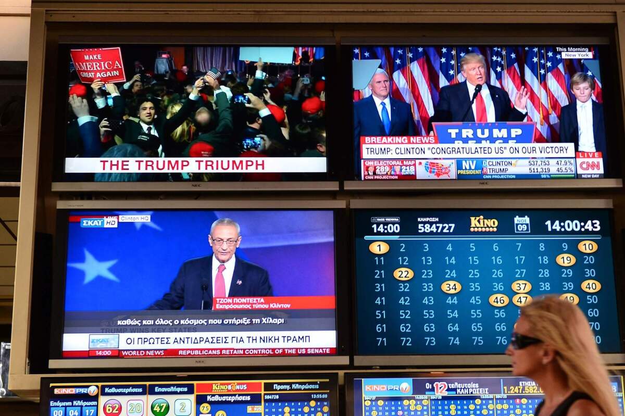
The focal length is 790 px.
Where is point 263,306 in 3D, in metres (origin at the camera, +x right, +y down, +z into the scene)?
(-0.29, 0.57, 4.59)

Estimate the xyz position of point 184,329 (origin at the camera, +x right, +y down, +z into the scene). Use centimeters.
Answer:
(-74, 70, 454)

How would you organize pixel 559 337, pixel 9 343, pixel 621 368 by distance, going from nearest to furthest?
pixel 559 337 → pixel 621 368 → pixel 9 343

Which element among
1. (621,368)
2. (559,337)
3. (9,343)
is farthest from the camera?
(9,343)

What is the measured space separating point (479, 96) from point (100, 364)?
9.15 feet

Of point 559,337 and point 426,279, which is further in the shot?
point 426,279

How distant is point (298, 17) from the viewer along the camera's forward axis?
518 centimetres

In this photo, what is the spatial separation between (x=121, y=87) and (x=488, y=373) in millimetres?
2793

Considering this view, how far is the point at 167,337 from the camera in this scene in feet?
14.9

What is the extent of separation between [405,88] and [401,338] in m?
1.55

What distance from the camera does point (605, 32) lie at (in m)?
5.25

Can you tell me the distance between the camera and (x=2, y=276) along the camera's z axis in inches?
263

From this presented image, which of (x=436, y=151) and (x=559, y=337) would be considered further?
(x=436, y=151)

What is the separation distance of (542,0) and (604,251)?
66.0 inches

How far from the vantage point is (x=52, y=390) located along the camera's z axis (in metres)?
4.42

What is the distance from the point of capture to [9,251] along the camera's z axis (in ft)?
21.7

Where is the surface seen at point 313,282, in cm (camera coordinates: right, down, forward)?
(1, 44, 465)

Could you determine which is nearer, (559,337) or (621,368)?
(559,337)

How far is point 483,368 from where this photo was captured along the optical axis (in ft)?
14.9

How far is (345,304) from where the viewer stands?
4.61 m

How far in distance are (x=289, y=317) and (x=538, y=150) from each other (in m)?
1.84

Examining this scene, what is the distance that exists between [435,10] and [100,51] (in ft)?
7.12

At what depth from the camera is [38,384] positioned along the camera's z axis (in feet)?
14.6
